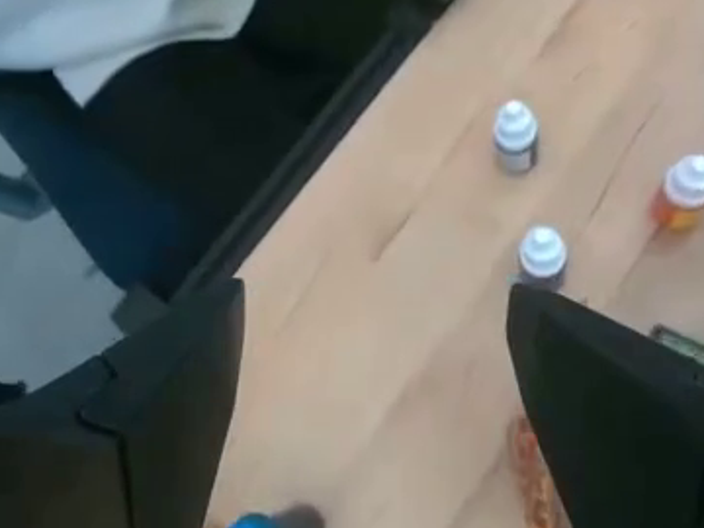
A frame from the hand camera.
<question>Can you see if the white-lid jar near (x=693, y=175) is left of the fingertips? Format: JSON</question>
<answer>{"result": false}</answer>
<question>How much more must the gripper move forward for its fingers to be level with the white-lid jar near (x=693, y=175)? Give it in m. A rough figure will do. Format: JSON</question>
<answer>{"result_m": 0.13}</answer>
